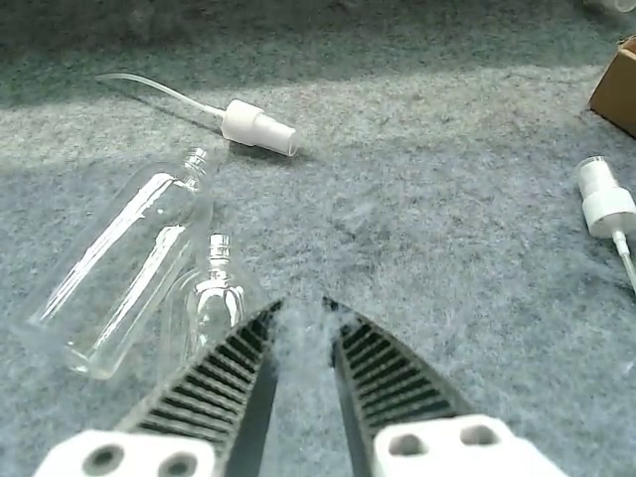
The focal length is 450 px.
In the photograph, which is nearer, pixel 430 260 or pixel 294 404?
pixel 294 404

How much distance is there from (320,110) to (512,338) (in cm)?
17.4

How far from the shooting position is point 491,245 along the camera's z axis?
0.23 metres

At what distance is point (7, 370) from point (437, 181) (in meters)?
0.22

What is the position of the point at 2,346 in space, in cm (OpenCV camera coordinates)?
(-13.4, 4.6, 19.0)

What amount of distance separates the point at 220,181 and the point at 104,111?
95 mm

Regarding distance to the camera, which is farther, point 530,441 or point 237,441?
point 530,441

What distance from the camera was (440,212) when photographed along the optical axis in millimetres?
240

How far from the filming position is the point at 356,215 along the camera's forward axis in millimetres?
237

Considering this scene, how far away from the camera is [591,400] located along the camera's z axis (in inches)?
7.30

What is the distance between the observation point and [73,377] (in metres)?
0.18

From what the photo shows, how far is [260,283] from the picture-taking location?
212 mm

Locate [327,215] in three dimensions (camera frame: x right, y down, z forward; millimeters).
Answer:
(5, -12, 237)

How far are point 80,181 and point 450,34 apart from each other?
278 millimetres

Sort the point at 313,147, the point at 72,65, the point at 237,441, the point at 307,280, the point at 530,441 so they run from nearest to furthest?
1. the point at 237,441
2. the point at 530,441
3. the point at 307,280
4. the point at 313,147
5. the point at 72,65

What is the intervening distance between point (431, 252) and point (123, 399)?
15.3 centimetres

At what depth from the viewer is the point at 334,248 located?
0.737ft

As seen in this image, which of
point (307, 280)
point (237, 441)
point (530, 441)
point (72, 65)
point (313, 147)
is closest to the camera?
point (237, 441)

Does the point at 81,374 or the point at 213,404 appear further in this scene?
the point at 81,374

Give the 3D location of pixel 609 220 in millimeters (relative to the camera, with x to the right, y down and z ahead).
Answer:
(143, -9, 222)

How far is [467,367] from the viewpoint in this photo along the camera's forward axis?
0.19 m

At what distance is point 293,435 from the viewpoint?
0.17 m

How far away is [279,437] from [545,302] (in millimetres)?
135
